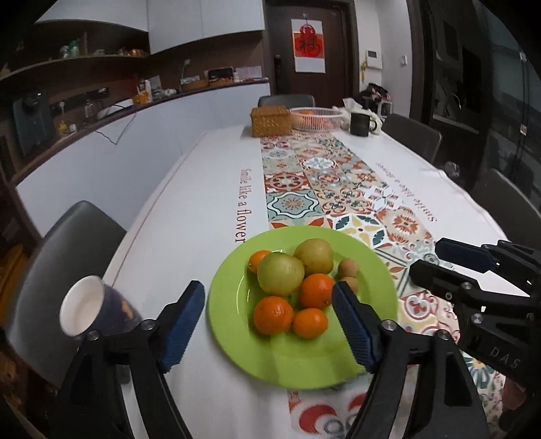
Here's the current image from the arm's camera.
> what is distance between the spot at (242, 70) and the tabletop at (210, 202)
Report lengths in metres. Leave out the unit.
1.834
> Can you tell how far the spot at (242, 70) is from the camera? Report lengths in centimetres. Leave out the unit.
153.1
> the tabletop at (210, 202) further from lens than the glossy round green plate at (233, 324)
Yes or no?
Yes.
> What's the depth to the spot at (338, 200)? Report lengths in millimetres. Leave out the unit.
388
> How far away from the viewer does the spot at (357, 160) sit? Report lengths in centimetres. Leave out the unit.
53.8
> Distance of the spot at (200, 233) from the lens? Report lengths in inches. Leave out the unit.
13.6
